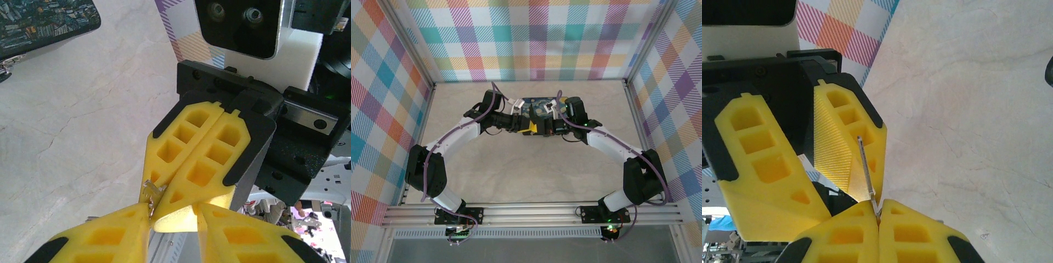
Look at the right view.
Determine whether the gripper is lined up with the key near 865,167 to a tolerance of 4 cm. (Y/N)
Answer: Y
